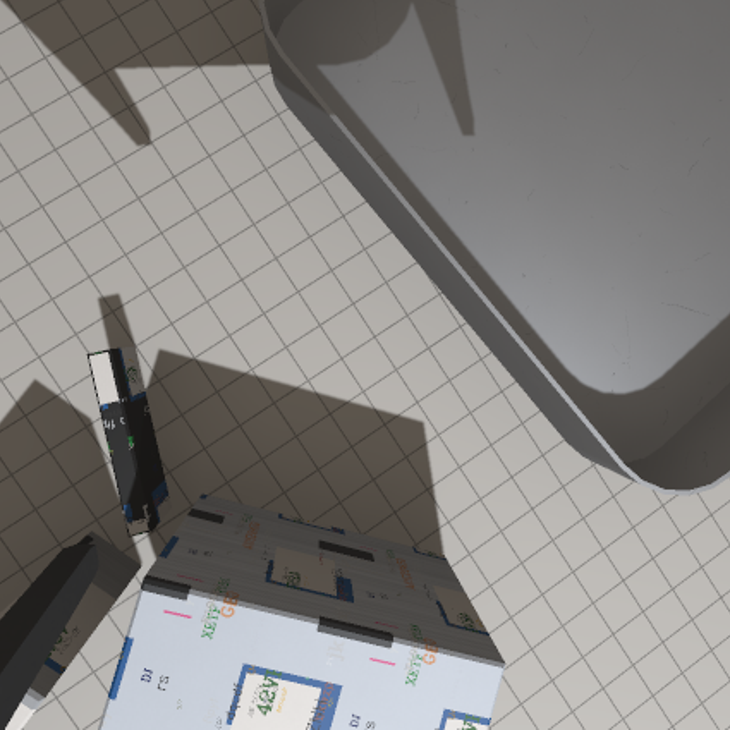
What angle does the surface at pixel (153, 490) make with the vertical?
0°
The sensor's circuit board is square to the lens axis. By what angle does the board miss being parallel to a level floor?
6°
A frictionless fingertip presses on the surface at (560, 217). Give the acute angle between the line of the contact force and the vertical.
0°
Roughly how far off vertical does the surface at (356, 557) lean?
0°
